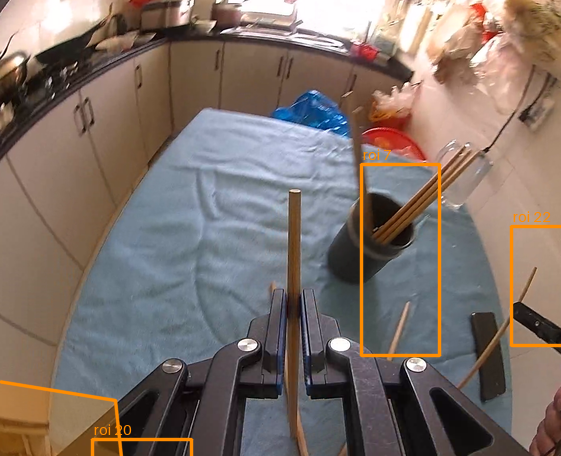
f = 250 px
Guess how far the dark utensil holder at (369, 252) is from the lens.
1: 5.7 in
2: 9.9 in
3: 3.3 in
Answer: 2
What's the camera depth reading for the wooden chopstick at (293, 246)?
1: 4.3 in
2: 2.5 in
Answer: 1
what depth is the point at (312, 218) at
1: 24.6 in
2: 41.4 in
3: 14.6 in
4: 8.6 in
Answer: 3
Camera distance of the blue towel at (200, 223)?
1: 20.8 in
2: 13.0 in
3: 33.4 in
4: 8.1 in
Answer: 2
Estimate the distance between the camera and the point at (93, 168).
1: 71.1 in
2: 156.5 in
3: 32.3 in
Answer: 3
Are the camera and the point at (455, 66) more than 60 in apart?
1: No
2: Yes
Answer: 1
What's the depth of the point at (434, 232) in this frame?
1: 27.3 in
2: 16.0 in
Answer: 2
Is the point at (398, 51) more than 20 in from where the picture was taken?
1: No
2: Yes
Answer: 2
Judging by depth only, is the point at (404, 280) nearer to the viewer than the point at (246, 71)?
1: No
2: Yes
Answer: 2
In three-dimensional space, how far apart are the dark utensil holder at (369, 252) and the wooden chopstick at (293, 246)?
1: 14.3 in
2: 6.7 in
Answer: 2
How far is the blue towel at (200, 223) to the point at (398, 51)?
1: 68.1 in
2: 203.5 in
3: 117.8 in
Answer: 1
